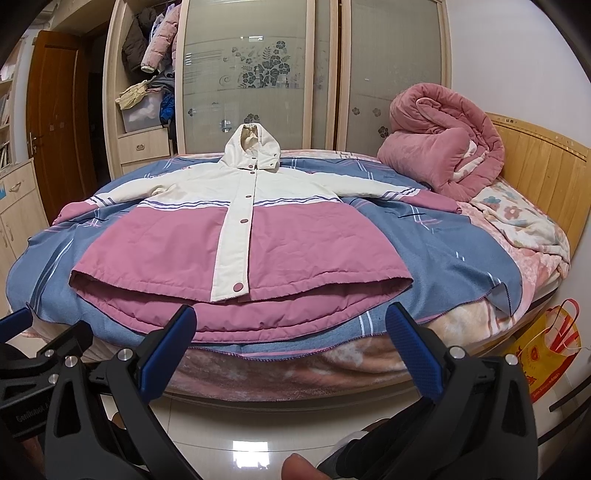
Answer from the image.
sensor-to-point at (x=307, y=321) distance	28.8 centimetres
the point at (x=280, y=335) depth from viewpoint	27.9 centimetres
point-to-point distance the point at (x=280, y=335)–the rolled pink quilt seen at (x=443, y=137)	97.4 centimetres
the rolled pink quilt seen at (x=443, y=137) distance from lens	73.4 centimetres
direct distance the point at (x=216, y=184)–the point at (x=243, y=153)	22.4 centimetres
